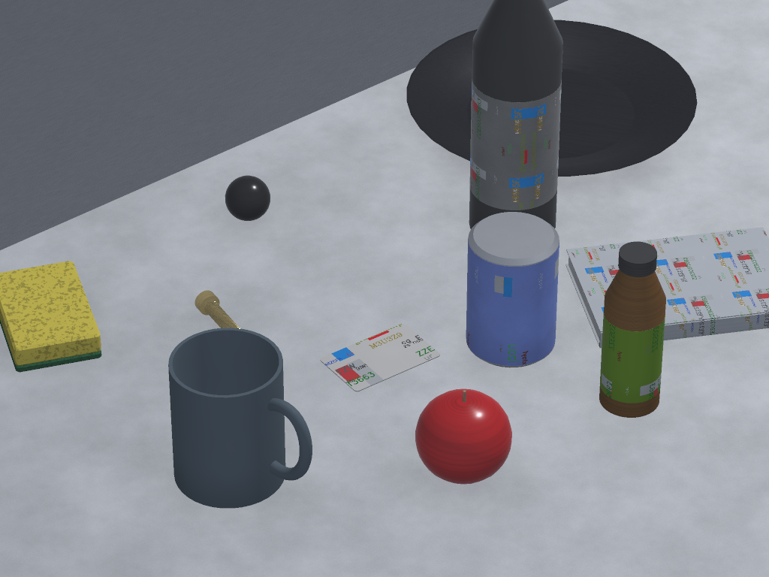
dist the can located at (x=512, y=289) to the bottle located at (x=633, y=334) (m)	0.11
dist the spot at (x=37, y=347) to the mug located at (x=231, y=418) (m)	0.25
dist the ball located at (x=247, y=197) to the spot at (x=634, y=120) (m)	0.39
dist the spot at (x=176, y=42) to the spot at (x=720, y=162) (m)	1.77
